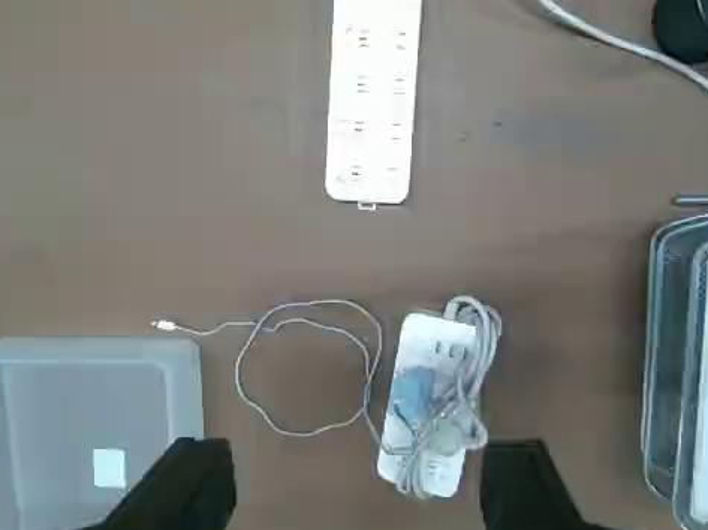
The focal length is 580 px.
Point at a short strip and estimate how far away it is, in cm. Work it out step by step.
Location: (446, 352)
Endpoints: (423, 497), (460, 297)
Apparent size = √((460 − 423)² + (497 − 297)²) = 203 px
Real size ≈ 21.1 cm
Depth = focal length × real size / apparent size = 580 × 21.1 / 203 = 60.3 cm
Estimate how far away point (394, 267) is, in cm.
59.5
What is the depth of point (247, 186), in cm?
58.4
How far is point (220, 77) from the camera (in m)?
0.566
